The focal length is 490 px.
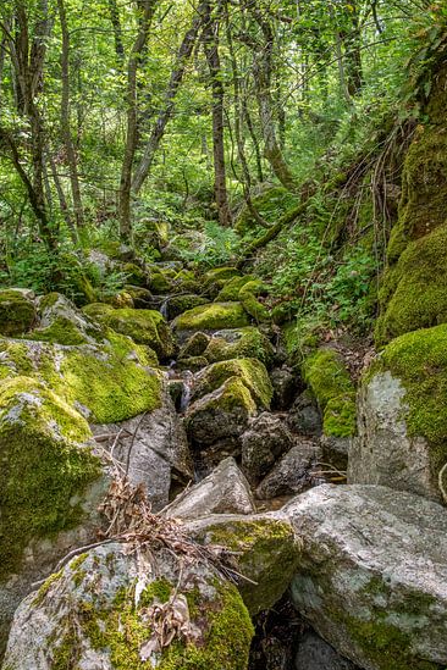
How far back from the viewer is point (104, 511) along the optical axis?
280cm

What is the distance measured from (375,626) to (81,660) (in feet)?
5.19

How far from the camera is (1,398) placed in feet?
10.4

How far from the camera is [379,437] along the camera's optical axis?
354 cm

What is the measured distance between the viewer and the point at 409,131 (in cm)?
611

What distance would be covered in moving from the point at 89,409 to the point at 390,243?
3662mm

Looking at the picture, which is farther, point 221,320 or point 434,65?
point 221,320

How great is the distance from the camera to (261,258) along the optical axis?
9881 millimetres

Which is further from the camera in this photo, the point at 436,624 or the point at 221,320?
the point at 221,320

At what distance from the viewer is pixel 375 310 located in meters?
5.89

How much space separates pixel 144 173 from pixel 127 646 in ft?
39.4

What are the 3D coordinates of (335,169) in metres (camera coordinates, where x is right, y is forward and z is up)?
(1.91, 8.29, 2.84)

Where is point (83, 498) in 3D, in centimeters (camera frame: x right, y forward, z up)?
(-82, 285, -96)

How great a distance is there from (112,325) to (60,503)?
15.6 ft

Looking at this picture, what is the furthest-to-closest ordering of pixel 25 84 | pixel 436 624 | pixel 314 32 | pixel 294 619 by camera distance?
pixel 314 32 > pixel 25 84 > pixel 294 619 > pixel 436 624

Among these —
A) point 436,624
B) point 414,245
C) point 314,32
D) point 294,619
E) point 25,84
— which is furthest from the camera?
point 314,32

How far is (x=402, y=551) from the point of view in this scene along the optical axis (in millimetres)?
2765

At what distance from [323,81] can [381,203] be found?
594 cm

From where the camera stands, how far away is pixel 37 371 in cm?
447

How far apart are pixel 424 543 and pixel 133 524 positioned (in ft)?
5.45

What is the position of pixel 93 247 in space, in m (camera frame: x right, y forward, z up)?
(-2.86, 10.67, 1.93)

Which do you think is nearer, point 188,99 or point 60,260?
point 60,260

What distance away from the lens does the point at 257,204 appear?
1290 centimetres
